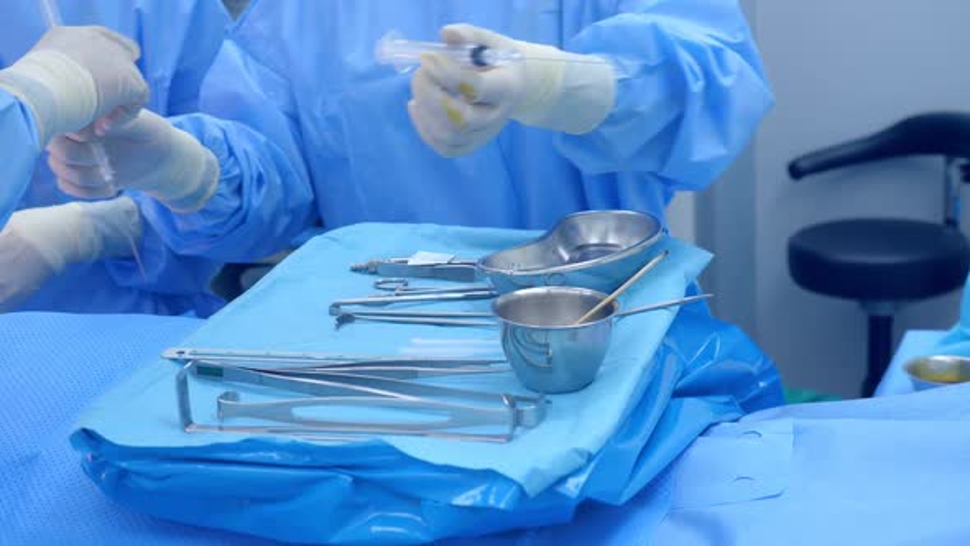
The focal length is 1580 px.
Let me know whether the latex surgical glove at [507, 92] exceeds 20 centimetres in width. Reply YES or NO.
NO
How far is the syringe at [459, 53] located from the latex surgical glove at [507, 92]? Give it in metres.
My estimate is 0.058 metres.
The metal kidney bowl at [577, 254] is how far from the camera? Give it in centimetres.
153.1 centimetres or so.
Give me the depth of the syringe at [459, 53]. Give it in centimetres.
The depth is 141.6 centimetres.
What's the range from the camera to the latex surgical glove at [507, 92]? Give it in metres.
Somewhere near 1.437 metres.
